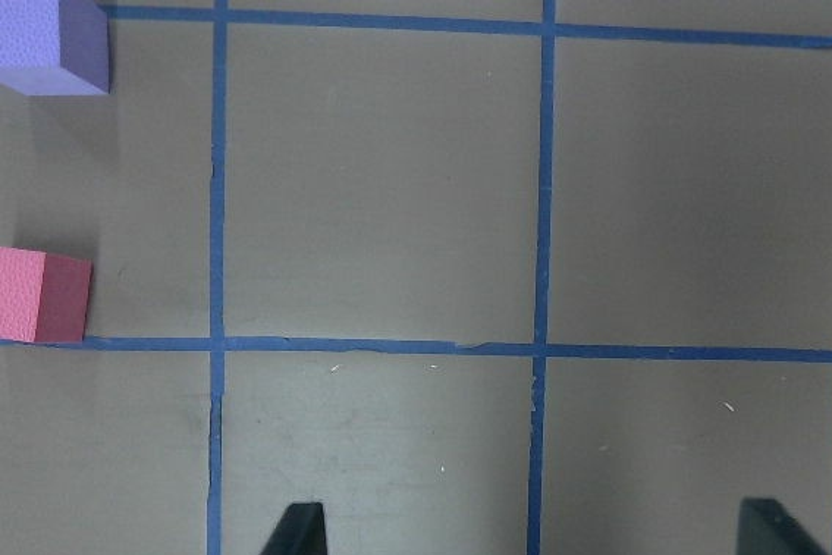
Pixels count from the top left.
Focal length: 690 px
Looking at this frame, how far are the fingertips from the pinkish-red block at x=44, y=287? Approx. 42.1 cm.
